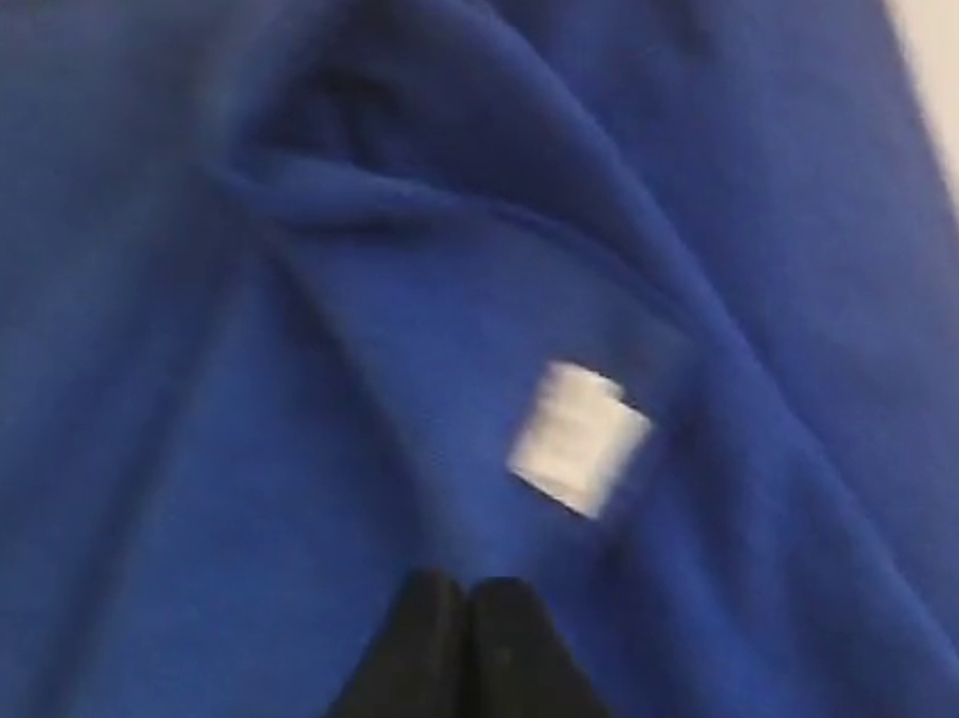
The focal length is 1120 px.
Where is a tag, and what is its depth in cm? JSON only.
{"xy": [579, 441], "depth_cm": 23.8}
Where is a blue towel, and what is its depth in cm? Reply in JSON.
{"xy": [162, 286], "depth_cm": 25.7}
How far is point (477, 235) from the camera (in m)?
0.25
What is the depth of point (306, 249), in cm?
25.1
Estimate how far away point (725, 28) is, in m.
0.27
